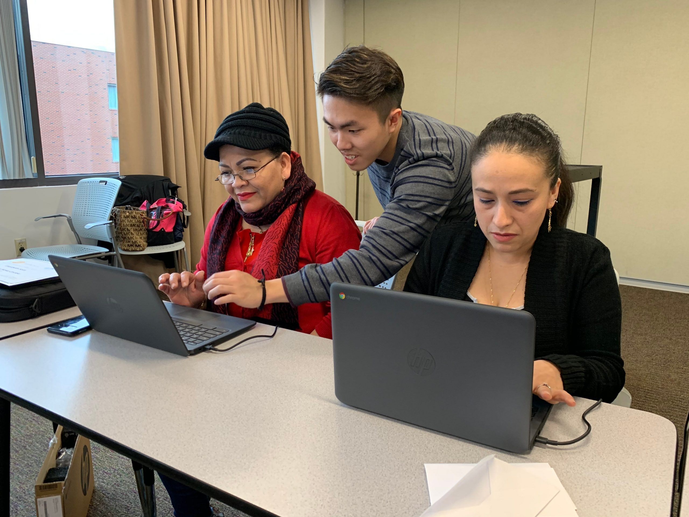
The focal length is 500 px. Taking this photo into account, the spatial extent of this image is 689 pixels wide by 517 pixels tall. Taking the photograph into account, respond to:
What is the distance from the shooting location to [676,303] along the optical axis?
3775mm

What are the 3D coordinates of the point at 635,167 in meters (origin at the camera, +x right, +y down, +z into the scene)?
(2.33, -0.73, 4.04)

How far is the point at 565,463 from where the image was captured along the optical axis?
777mm

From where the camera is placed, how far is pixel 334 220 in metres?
1.55

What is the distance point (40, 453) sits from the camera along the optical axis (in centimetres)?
192

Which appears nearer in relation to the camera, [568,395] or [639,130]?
[568,395]

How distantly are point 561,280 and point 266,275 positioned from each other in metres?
0.79

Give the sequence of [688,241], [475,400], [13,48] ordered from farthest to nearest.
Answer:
[688,241] > [13,48] > [475,400]

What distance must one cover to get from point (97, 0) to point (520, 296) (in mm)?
3931

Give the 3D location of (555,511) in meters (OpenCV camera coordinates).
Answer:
(0.28, 0.34, 0.67)

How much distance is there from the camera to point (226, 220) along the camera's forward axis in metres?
1.62

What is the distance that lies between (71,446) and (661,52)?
14.6 ft

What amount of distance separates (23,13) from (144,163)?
1170 millimetres

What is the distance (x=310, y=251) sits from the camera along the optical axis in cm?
154

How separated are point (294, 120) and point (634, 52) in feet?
9.59

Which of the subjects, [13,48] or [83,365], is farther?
[13,48]

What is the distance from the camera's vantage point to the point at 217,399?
0.97 meters

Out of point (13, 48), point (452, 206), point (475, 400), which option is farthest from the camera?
point (13, 48)

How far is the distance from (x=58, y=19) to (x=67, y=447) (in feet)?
10.6

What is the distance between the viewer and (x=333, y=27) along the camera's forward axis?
503 cm

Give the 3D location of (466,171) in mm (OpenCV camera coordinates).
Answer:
(332, -235, 1364)

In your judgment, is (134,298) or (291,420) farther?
(134,298)

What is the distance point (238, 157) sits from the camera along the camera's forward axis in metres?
1.45
